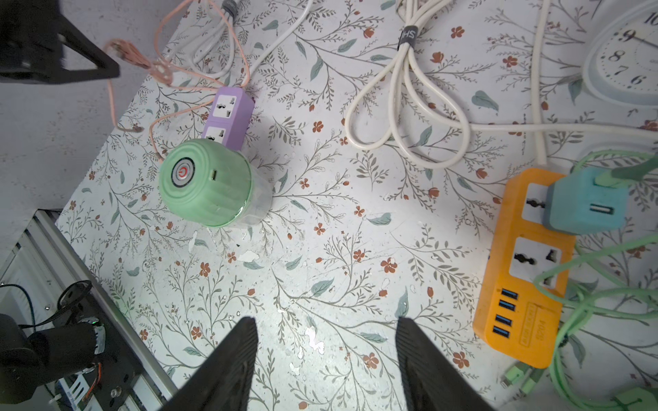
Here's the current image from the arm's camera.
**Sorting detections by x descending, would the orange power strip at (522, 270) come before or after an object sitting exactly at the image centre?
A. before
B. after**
A. before

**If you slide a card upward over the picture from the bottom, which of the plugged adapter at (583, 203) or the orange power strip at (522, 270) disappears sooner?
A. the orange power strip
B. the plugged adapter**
A. the orange power strip

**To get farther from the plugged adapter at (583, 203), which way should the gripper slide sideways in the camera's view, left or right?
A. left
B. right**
A. left

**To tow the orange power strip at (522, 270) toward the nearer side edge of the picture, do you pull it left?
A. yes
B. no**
B. no

